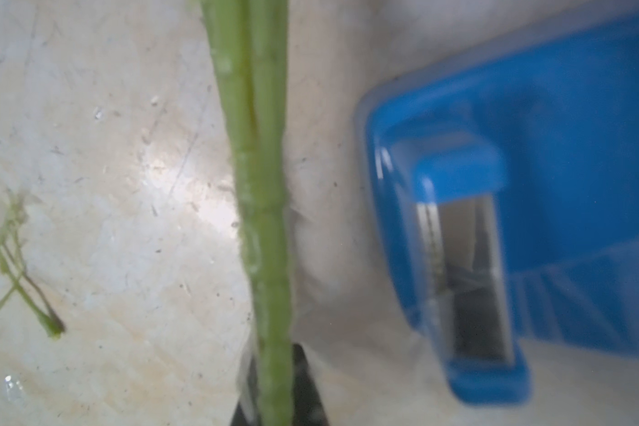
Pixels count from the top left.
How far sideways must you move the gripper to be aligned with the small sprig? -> 0.113 meters left, roughly.
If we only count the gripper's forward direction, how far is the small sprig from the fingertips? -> 0.035 meters along the approach axis.
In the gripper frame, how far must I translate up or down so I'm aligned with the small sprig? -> Looks like 0.009 meters up.
